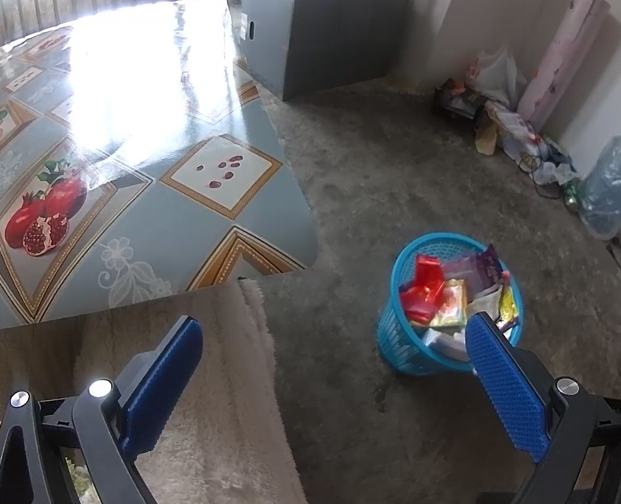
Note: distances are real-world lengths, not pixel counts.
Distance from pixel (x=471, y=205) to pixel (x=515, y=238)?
6.9 in
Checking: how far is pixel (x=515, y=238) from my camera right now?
34.0 in
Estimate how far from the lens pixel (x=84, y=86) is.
11.0 in
